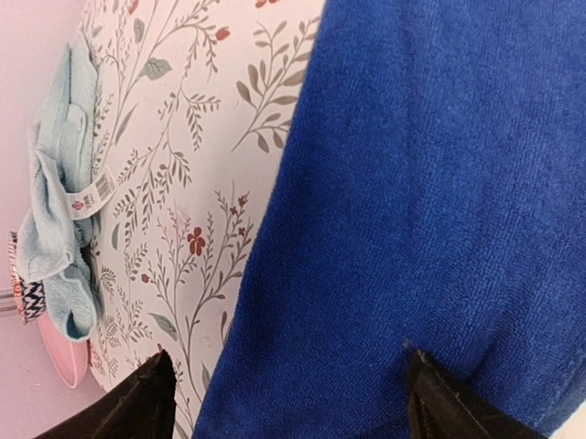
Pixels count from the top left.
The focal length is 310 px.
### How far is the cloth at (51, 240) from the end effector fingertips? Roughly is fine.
Roughly 213 millimetres.

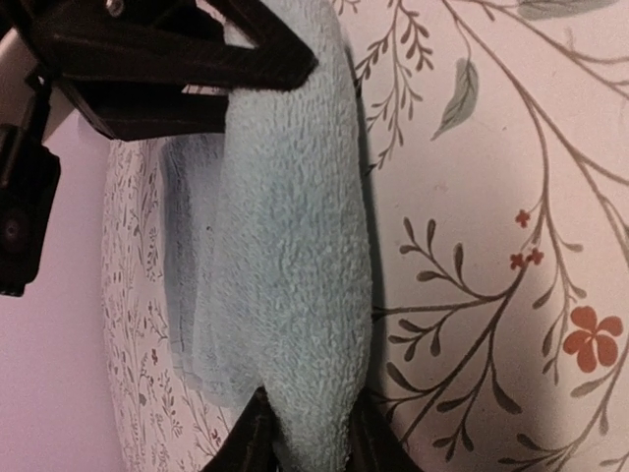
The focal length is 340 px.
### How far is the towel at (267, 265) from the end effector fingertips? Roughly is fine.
Roughly 44 millimetres.

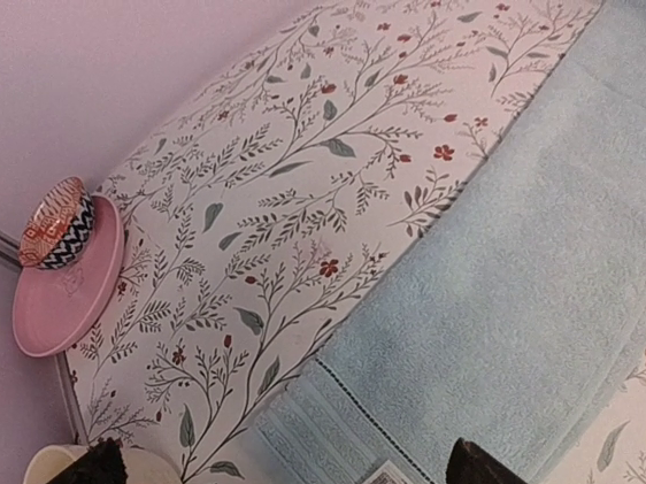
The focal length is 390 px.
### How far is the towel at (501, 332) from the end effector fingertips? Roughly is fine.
Roughly 173 millimetres.

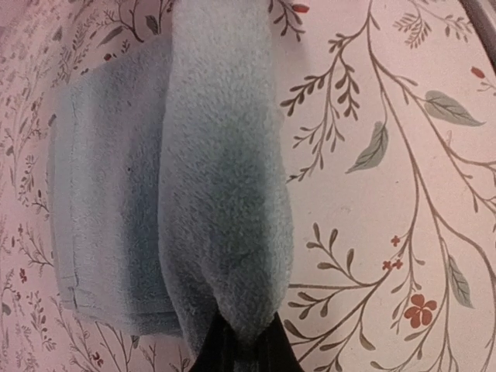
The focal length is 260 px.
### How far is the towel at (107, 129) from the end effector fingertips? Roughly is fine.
Roughly 125 millimetres.

